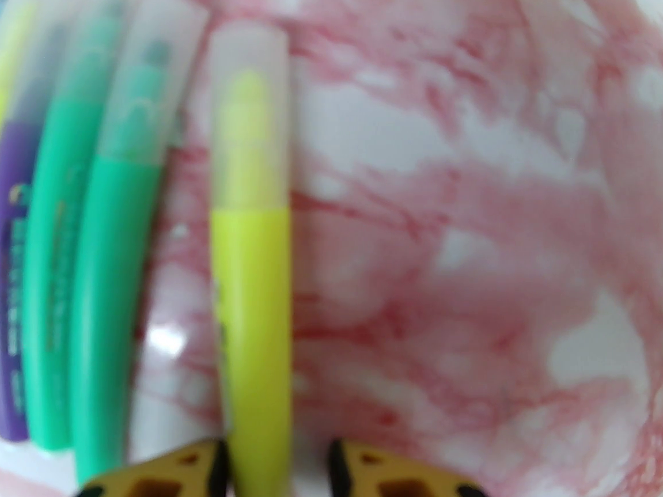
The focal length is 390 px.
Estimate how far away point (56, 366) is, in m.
0.079
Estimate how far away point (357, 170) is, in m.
0.076
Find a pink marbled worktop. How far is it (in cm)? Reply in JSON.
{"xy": [453, 280], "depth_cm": 8.0}
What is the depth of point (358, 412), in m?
0.089
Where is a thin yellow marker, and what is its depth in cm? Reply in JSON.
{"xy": [251, 338], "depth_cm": 7.0}
